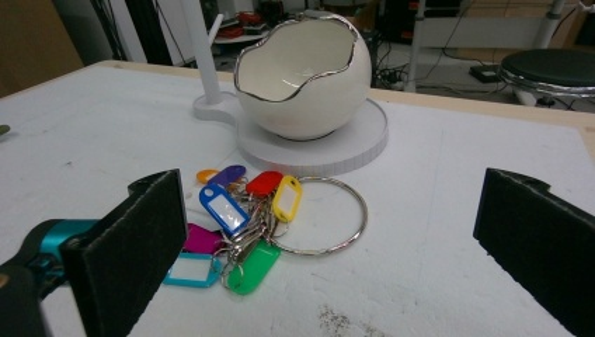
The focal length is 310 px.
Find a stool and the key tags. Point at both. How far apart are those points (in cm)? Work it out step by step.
Stool: pixel (555, 66), depth ≈ 89.3 cm
Key tags: pixel (233, 226), depth ≈ 22.9 cm
Offset in the image plane ≈ 87.7 cm
Depth offset = 89.3 - 22.9 = 66.4 cm
Distance = √(offset in the image plane² + depth offset²) = √(87.7² + 66.4²) = 110.0 cm
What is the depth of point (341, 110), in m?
0.272
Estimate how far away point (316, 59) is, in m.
0.335
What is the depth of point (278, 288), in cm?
19.9
